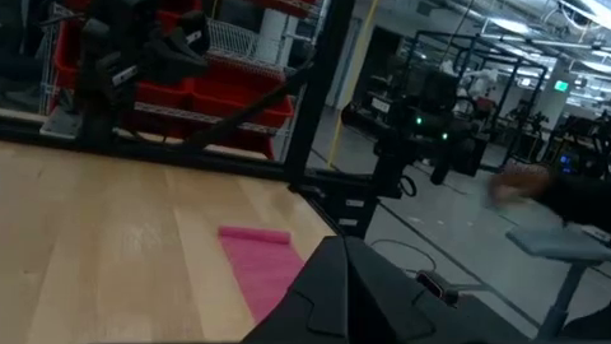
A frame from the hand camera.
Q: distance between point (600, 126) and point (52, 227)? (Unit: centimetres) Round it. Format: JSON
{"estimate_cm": 543}
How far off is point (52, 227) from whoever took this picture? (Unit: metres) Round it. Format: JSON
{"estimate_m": 0.42}
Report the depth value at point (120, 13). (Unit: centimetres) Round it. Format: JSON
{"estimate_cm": 55}
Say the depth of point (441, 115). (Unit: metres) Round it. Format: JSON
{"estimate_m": 0.97}
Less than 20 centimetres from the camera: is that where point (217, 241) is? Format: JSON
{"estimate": false}
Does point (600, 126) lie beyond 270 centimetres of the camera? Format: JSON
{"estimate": true}
